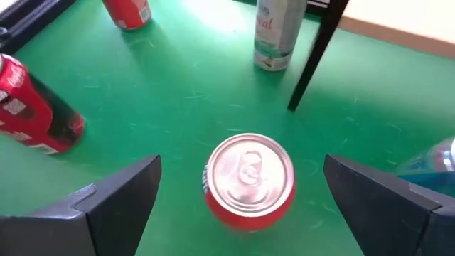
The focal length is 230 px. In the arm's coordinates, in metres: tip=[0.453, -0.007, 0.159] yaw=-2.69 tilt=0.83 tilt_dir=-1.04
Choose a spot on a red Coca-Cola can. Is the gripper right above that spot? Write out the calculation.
Red Coca-Cola can: pixel (249, 185)
Going straight down, the gripper lands at: (249, 186)
Gap right in the image ≈ 0.000 m
Gap up in the image ≈ 0.000 m
Image right, in the arm's axes = (cos(yaw), sin(yaw)) = (cos(-2.69), sin(-2.69)) = (-0.900, -0.436)
Image up, in the arm's axes = (-sin(yaw), cos(yaw)) = (0.436, -0.900)
Move = gap right × image right + gap up × image up = 0.000 × (-0.900, -0.436) + 0.000 × (0.436, -0.900) = (0.000, 0.000) m
Goal = tip + move = (0.453, -0.007) + (0.000, 0.000) = (0.453, -0.007) m
Length of the move = √(0.000² + 0.000²) = 0.000 m
Lined up (within 0.02 m)? 0.000 < 0.02, so yes
